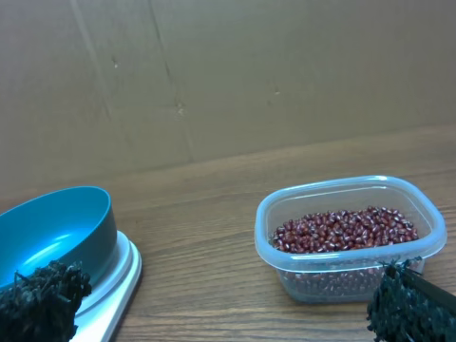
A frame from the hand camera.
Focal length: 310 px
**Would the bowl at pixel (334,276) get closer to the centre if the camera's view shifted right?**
yes

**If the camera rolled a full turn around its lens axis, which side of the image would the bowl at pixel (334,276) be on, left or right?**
right

